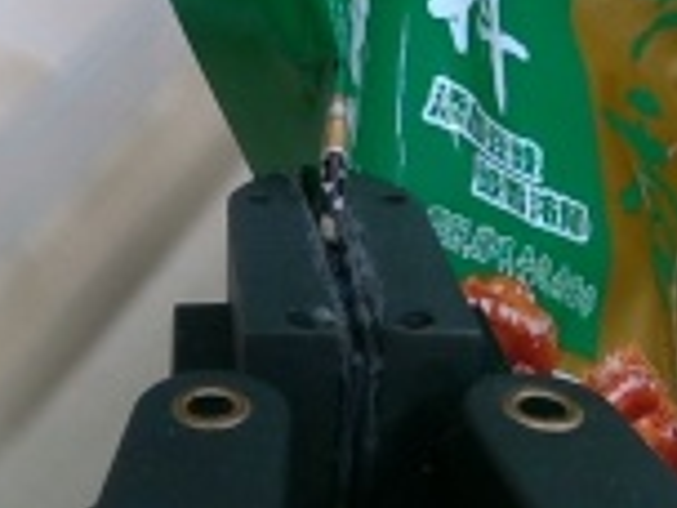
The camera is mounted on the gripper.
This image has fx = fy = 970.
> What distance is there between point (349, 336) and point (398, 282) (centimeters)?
0.7 centimeters
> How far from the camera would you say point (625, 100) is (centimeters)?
16.6 centimeters
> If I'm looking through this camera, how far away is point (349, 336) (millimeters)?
82 millimeters
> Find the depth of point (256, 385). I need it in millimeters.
72 millimeters
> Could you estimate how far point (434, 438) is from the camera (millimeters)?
80 millimeters
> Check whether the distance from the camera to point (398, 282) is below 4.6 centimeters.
nope
